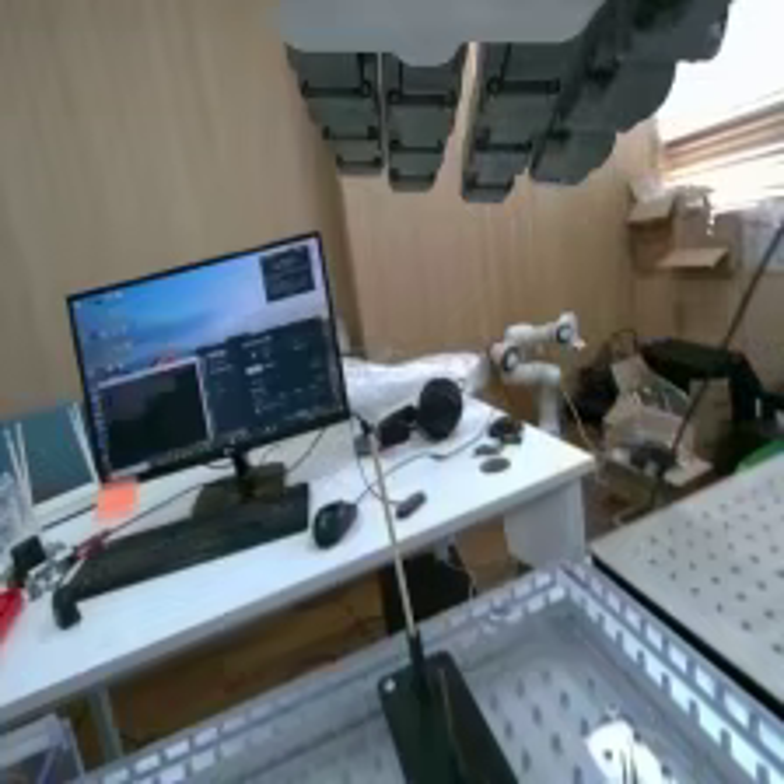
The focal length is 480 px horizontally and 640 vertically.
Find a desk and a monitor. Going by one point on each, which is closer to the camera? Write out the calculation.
Desk: at (299, 579), depth ≈ 72.0 cm
Monitor: at (218, 369), depth ≈ 101.3 cm
Compare the depths: 72.0 < 101.3
Answer: desk
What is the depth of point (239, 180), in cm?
241.5
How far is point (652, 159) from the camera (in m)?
3.041
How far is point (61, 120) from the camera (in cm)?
216.5
